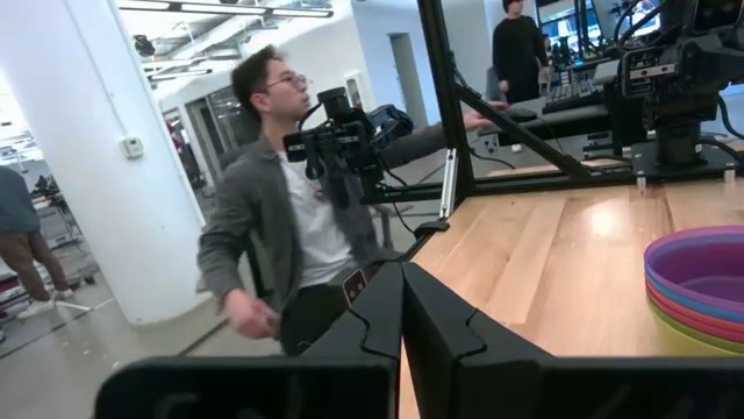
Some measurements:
Where along the depth axis is the purple bowl at <695, 256>, counting from the camera? Tell me briefly. Answer: About 0.300 meters from the camera.
What lateral and vertical jog brings the TCP onto the line toward the yellow bowl at <686, 342>? Answer in a sentence. Answer: Jog 0.203 meters right and 0.114 meters down.
Robot self-check: advance 0.3 meters in gripper direction; still short of the yellow bowl at <686, 342>? Answer: no
Relative to my fingertips, how far to the side is the purple bowl at <695, 256>? Tell me briefly. Answer: 0.251 meters right.
